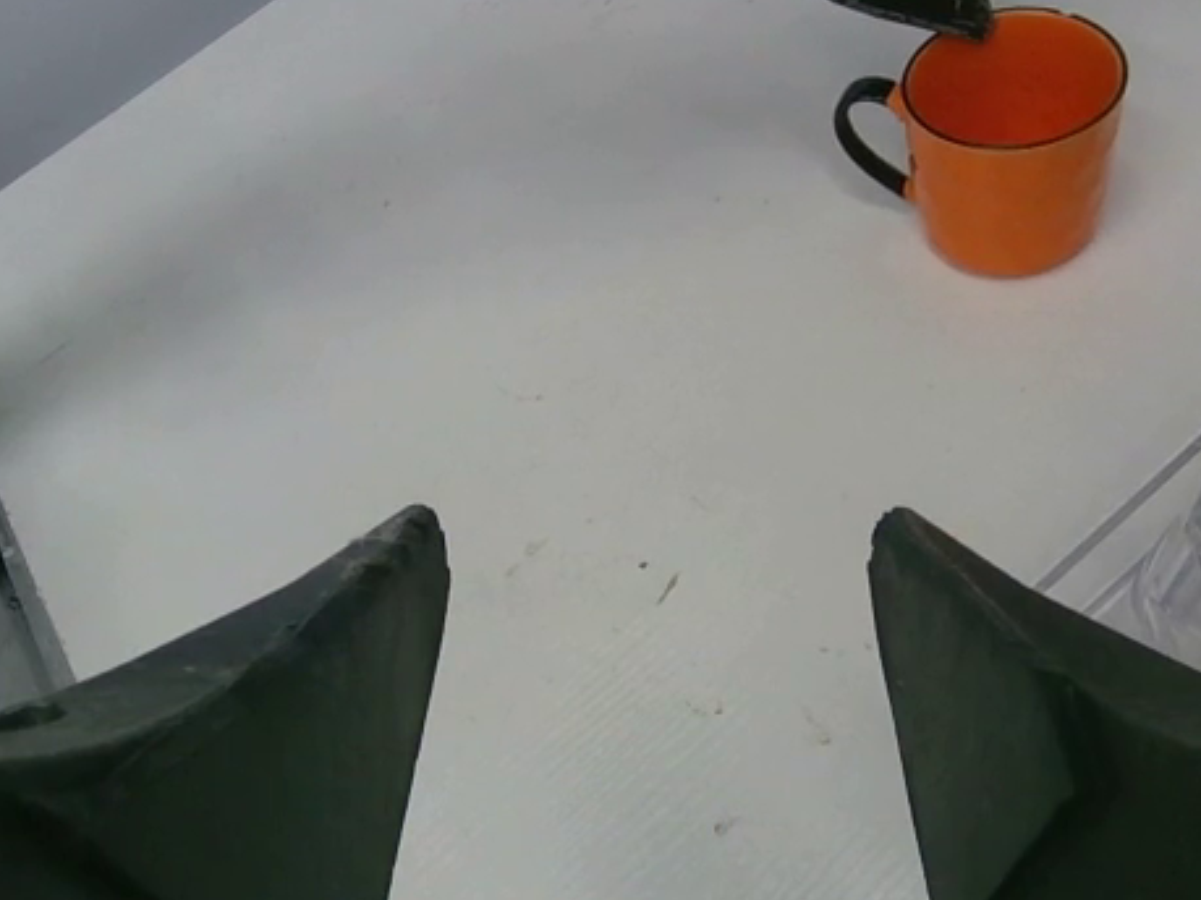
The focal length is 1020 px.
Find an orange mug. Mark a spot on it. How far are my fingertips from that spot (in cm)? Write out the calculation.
Where the fingertips would meet: at (658, 528), depth ~ 14.9 cm
Orange mug: at (1011, 113), depth ~ 46.4 cm
Forward = object depth - fingertip depth = 46.4 - 14.9 = 31.5 cm
Right of the fingertips ~ 15.8 cm
Down from the fingertips ~ -15.2 cm
Total distance = sqrt(forward**2 + right**2 + down**2) = sqrt(31.5**2 + 15.8**2 + (-15.2)**2) = 38.4 cm
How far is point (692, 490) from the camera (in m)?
0.450
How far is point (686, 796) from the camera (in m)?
0.379
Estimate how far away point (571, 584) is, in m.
0.440
